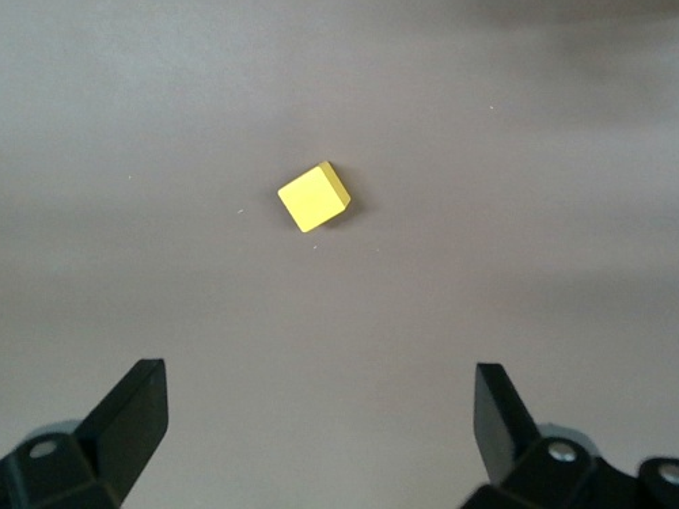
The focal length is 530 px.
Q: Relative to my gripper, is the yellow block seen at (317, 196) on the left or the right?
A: left
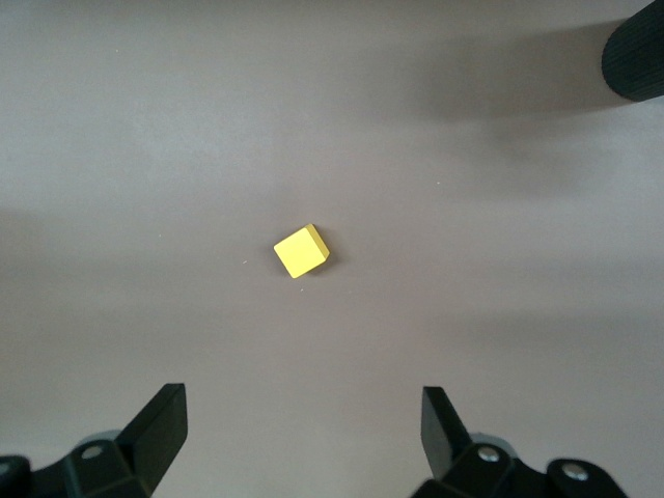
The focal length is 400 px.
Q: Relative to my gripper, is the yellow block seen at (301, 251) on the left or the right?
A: left
